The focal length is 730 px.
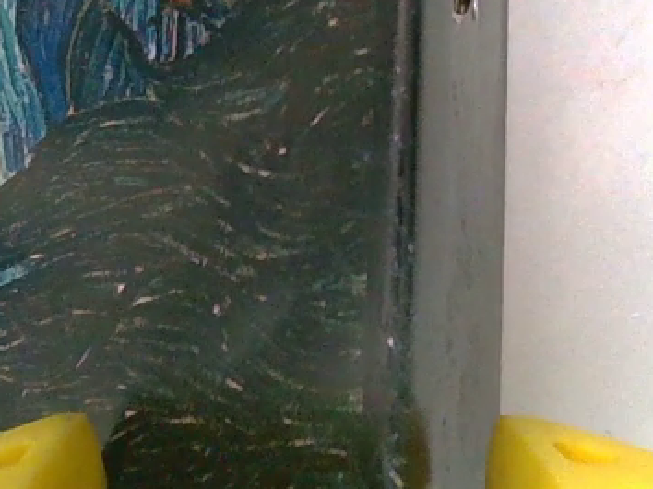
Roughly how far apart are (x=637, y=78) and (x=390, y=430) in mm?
105

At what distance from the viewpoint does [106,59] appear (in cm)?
9.1

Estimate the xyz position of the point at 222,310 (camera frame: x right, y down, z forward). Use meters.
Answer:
(-0.013, 0.008, 0.087)

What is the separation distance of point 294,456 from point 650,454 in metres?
0.039

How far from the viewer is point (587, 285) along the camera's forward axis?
155 mm

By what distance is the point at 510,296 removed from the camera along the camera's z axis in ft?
0.525

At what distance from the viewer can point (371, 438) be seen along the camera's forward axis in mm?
82

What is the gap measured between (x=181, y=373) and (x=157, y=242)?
0.64 inches

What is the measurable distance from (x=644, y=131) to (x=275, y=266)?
100mm

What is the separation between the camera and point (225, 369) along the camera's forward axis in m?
0.087

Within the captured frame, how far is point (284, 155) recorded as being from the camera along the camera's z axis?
0.273 feet

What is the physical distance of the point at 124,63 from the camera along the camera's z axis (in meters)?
0.091

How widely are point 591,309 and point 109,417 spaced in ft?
0.338

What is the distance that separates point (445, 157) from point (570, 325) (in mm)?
80

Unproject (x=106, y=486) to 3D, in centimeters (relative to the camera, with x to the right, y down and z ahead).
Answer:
(-2.9, 3.2, 9.7)

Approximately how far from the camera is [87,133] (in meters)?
0.093

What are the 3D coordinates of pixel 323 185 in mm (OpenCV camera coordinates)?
(0, -7, 82)

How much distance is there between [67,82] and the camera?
94mm
